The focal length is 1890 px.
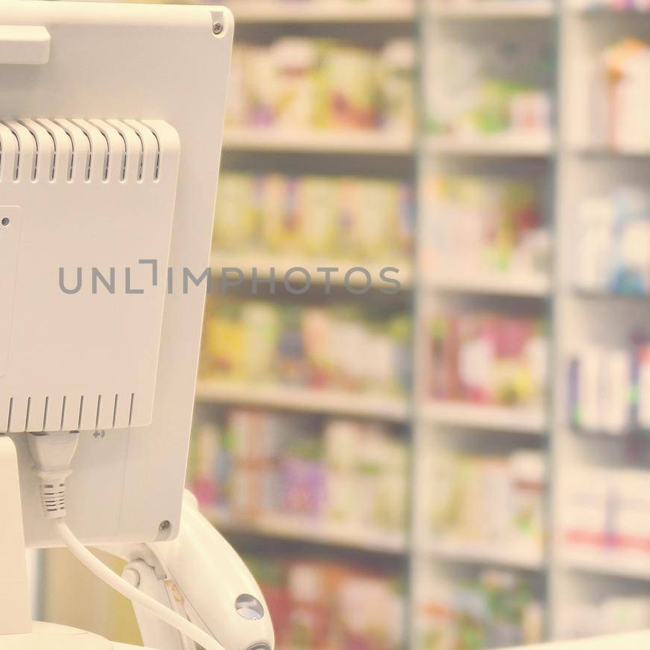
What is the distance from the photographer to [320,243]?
4.99 m

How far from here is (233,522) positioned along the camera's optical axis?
17.2 feet

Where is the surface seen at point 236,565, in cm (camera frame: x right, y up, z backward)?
(-7, -18, -142)

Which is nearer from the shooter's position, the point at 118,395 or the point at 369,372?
the point at 118,395

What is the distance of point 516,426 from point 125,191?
3470 mm

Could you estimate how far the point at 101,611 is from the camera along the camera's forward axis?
4868mm

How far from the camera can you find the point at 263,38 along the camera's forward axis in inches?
208

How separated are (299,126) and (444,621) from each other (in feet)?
4.41

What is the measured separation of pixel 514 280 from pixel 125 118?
3430mm

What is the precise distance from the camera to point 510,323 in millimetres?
4711

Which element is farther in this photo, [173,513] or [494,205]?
[494,205]

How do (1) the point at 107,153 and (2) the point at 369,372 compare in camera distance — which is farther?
(2) the point at 369,372

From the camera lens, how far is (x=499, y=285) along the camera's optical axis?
4.68m

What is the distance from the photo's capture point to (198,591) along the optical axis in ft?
4.61

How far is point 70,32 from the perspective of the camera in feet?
4.13

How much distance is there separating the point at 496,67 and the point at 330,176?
65 centimetres

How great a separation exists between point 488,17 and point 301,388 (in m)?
1.10

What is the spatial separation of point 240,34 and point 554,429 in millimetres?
1472

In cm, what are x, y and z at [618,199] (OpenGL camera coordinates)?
(70, 30, -452)

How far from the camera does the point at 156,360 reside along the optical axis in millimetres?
1336

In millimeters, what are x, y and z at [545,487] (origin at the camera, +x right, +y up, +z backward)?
(539, -398, -4663)
